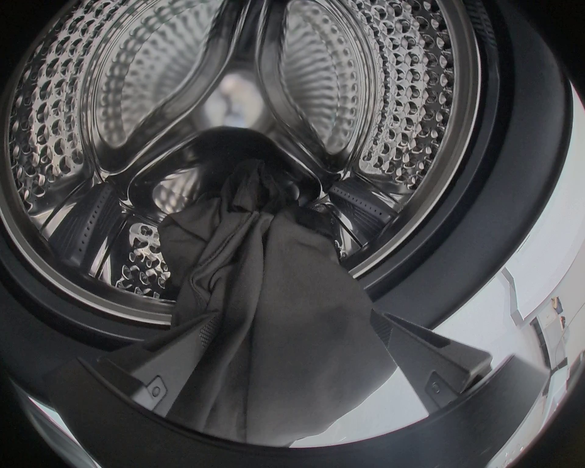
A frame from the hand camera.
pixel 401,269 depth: 11 cm
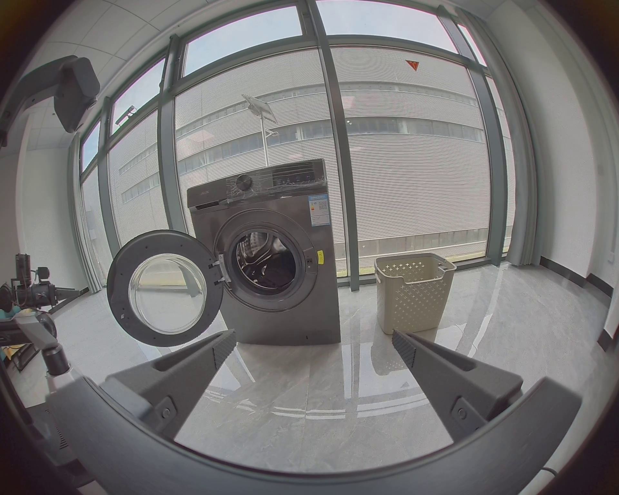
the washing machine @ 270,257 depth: 74 cm
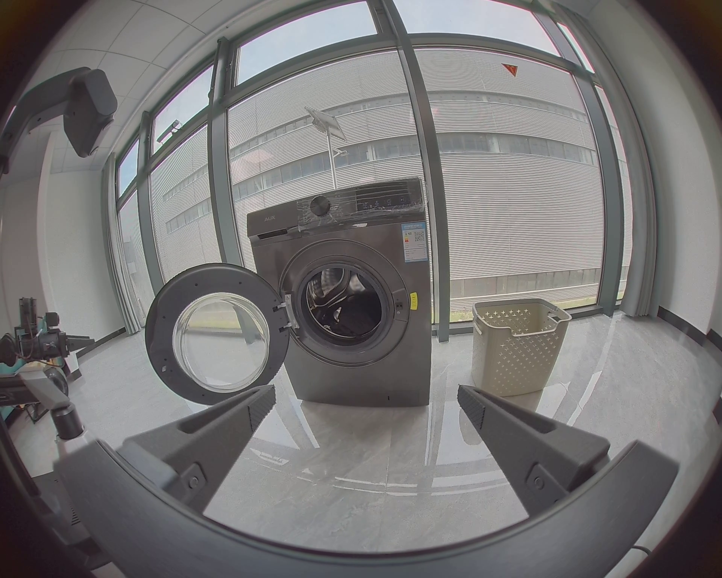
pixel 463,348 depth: 104 cm
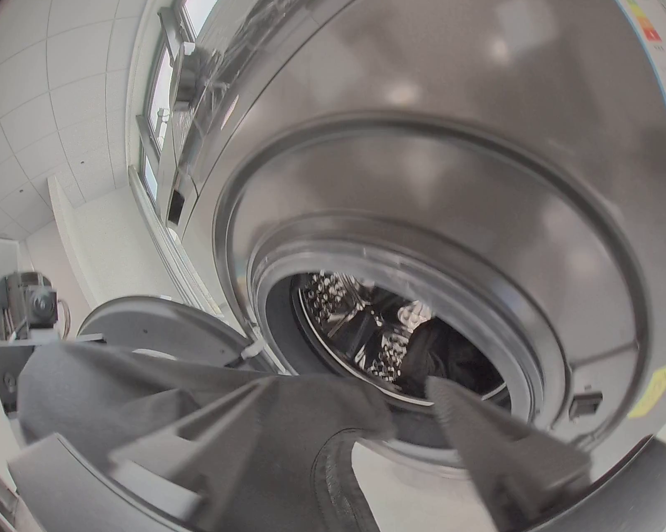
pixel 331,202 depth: 12 cm
